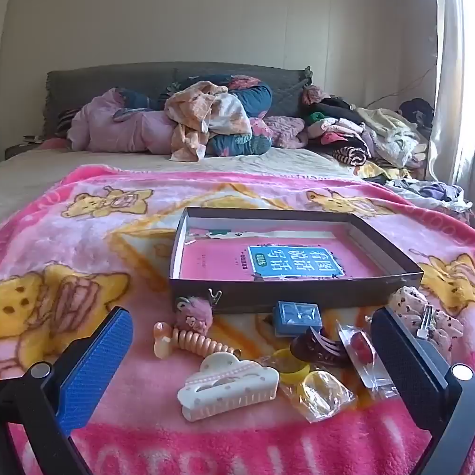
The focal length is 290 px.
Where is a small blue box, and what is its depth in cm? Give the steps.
Location: (296, 317)
Edges: (272, 318), (321, 321)
Size in the image = sqrt((321 - 272)**2 + (321 - 318)**2) = 49 px
Real size ~ 4.6 cm
Distance from the camera = focal length * real size / size in the image = 290 * 4.6 / 49 = 27.2 cm
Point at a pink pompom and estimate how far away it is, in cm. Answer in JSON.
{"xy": [196, 315], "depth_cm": 24.4}
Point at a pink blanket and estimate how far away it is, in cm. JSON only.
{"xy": [15, 237], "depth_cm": 36.7}
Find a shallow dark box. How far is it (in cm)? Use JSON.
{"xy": [387, 282], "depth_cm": 30.3}
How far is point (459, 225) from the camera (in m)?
0.54
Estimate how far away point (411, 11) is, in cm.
174.7
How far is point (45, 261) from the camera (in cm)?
33.7
